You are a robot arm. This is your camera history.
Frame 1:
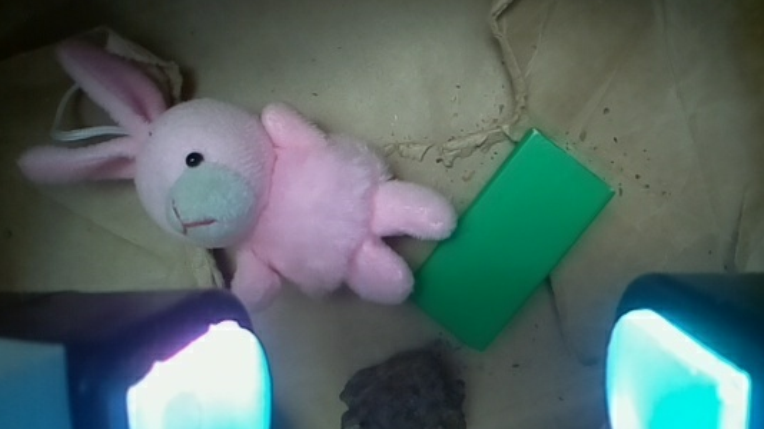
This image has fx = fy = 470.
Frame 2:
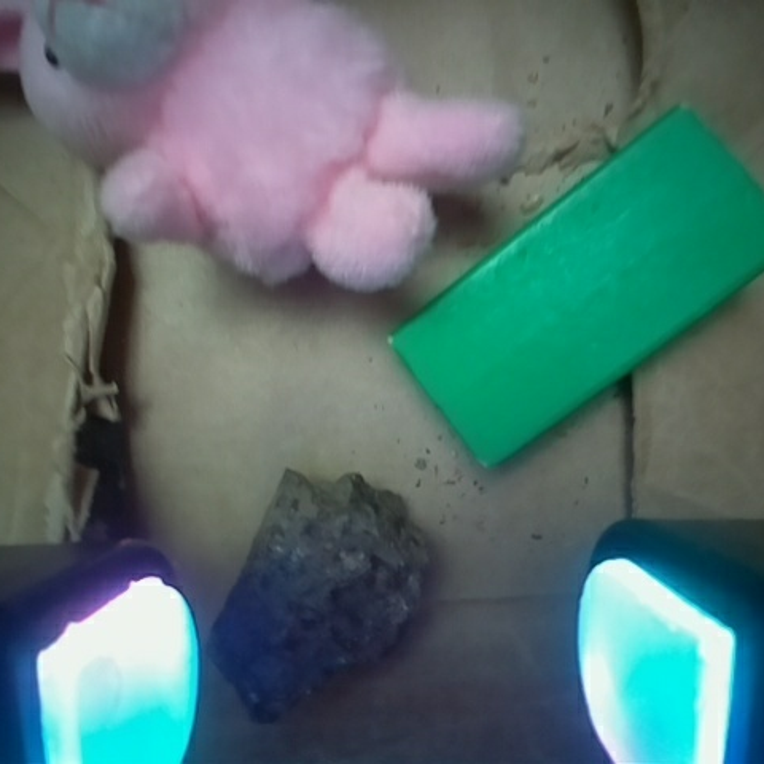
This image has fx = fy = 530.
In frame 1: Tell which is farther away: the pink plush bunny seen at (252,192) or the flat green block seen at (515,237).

Farther: the flat green block

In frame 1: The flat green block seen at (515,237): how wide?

About 3.0 cm, judging by the image.

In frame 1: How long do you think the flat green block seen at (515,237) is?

Maybe 6.1 cm.

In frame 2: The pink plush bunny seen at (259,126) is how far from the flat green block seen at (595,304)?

The distance is about 5.7 cm.

